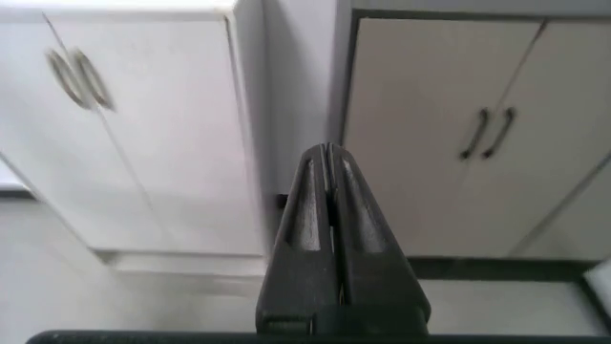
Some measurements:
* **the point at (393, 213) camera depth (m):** 0.855
